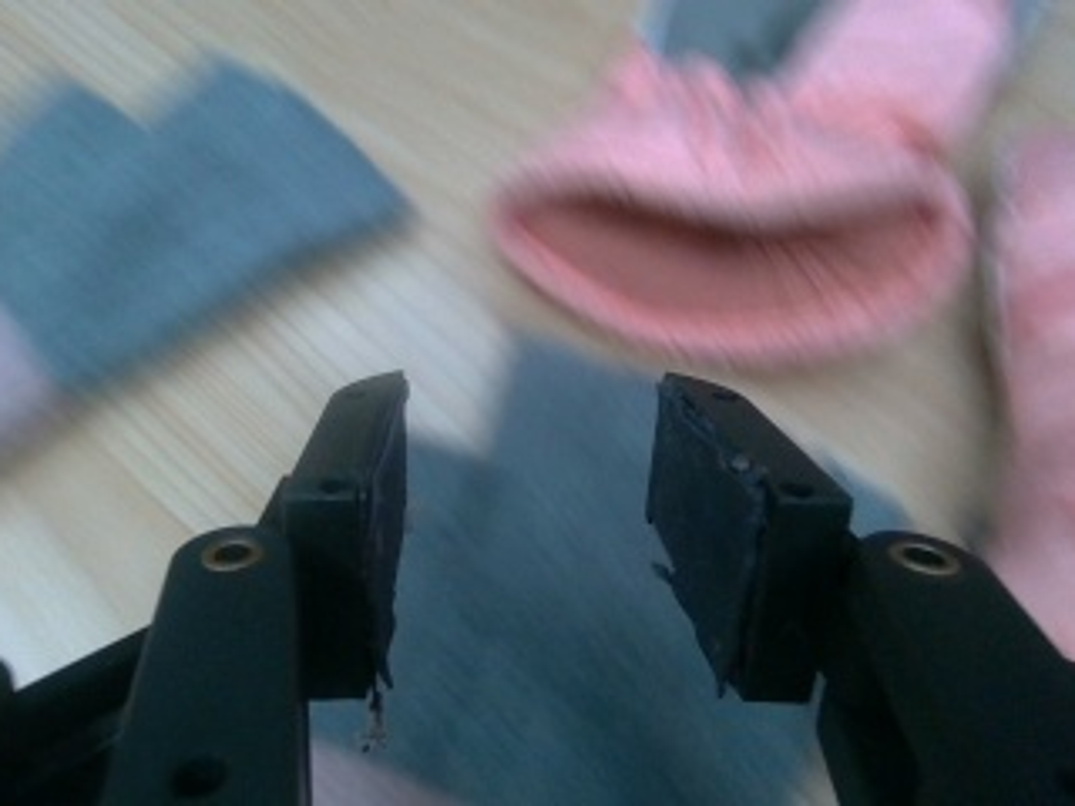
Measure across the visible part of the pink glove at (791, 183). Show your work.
Physical span: about 9.6 cm
Endpoints: (505, 183), (955, 183)
Apparent span = 955 - 505 = 450 px
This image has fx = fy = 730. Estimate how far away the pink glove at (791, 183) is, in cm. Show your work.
Distance = focal length * physical span / apparent span = 730 * 9.6 / 450 = 15.6 cm
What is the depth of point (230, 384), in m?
0.181
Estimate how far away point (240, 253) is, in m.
0.191
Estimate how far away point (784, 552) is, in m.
0.070
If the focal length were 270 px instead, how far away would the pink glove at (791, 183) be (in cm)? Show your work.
Distance = focal length * physical span / apparent span = 270 * 9.6 / 450 = 5.8 cm
